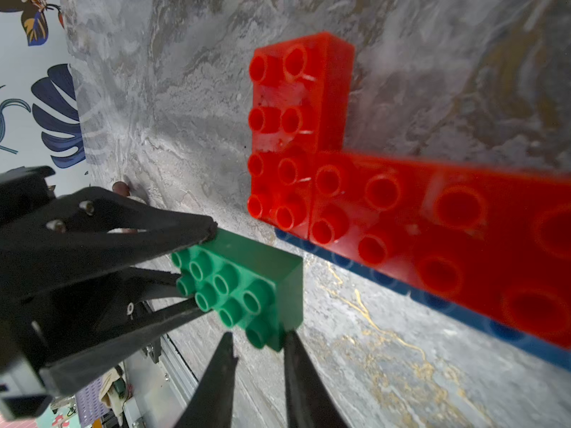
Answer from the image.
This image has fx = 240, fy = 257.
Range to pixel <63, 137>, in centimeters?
47.5 centimeters
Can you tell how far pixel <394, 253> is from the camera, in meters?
0.072 meters
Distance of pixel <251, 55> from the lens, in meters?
0.136 meters
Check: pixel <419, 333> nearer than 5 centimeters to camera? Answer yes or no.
no
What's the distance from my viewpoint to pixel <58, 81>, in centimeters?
43.5 centimeters
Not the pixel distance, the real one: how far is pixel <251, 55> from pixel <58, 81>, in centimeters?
55.7 centimeters
